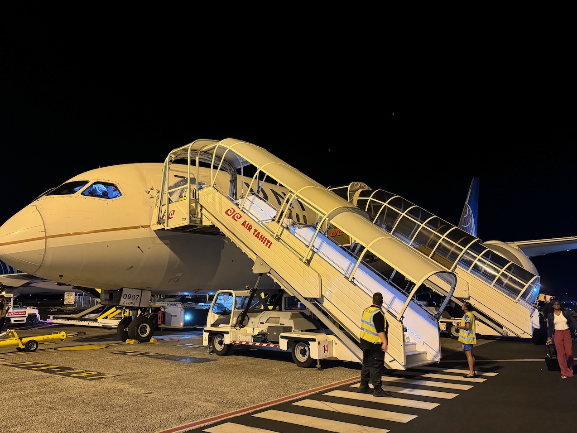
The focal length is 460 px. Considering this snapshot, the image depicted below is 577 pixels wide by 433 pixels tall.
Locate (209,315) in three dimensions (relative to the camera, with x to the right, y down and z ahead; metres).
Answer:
(-2.14, 2.66, 12.38)

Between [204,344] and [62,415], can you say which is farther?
[204,344]

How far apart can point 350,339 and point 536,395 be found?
3.10m

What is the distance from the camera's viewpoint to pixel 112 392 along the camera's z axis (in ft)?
24.2

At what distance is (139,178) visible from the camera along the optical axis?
12.8m

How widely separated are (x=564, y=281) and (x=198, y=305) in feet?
210

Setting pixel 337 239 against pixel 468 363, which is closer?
pixel 468 363

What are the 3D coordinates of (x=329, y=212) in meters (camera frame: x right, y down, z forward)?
(0.85, -0.08, 9.47)

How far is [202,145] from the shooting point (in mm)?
12435

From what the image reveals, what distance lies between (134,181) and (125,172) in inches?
17.4

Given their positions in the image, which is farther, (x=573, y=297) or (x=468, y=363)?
(x=573, y=297)

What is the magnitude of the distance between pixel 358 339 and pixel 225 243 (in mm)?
6128

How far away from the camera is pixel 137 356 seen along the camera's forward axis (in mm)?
11616

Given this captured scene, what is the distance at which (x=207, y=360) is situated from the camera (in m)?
11.0

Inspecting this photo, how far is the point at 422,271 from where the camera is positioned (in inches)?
327

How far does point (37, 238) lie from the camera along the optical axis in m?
10.8

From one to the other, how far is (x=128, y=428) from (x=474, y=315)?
1195cm

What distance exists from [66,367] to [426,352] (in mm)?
7594

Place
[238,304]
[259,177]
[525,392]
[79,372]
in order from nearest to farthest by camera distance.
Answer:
[525,392] < [79,372] < [238,304] < [259,177]

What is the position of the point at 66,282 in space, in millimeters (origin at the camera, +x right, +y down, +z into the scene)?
(-5676, 1684, 11710)

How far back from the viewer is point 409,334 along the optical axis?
9210mm

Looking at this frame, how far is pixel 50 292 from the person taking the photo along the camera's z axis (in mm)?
43751

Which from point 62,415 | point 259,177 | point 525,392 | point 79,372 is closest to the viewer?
point 62,415
